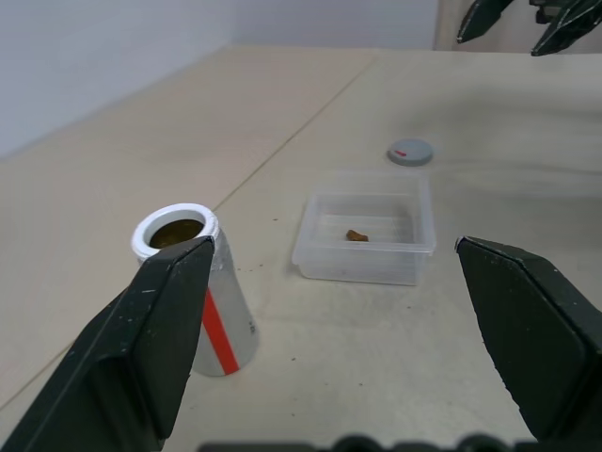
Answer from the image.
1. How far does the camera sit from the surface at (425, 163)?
Somewhere near 401mm.
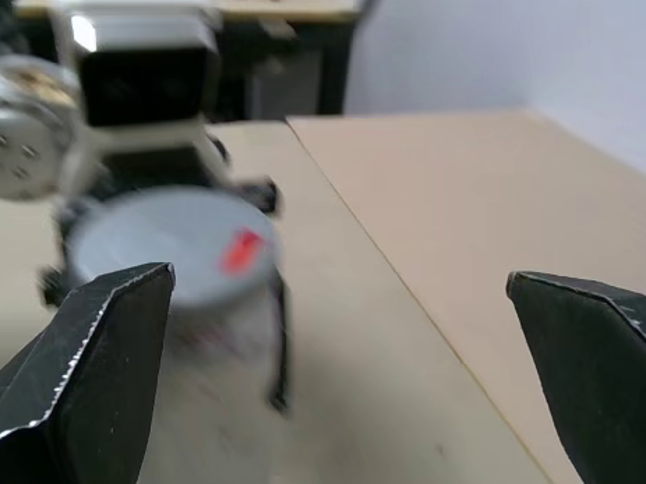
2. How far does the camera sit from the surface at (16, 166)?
Somewhere near 233mm.
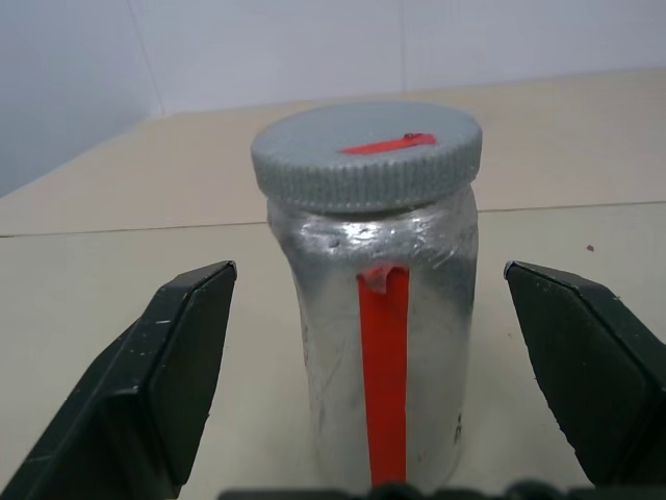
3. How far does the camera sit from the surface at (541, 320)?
Somewhere near 86mm.
